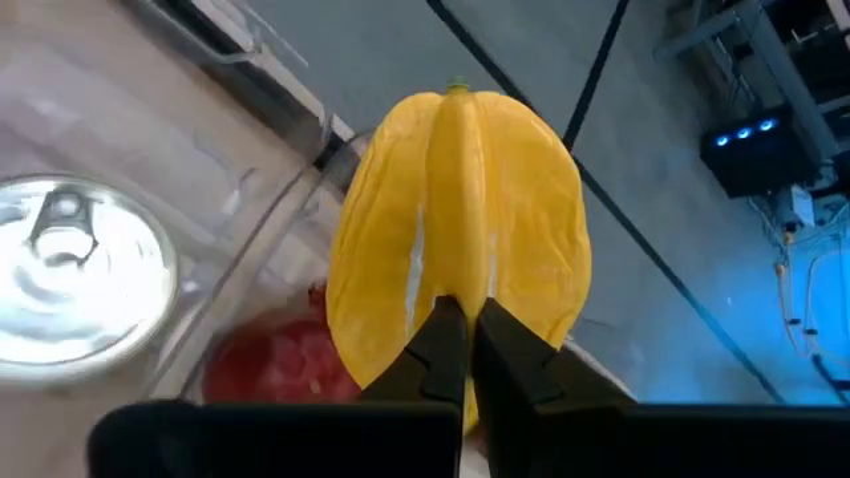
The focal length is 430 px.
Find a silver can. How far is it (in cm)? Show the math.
Position in the image: (73, 280)
Edges: (88, 181), (88, 376)
Apparent size = 376 − 181 = 195 px
Actual size ≈ 8.0 cm
Depth = focal length × actual size / apparent size = 430 × 8.0 / 195 = 17.6 cm
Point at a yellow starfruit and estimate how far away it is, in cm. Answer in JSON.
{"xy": [458, 239], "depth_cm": 10.5}
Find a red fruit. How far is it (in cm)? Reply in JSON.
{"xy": [272, 363], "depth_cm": 17.1}
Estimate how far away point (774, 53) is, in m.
2.498
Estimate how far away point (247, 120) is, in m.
0.274
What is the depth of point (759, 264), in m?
3.106
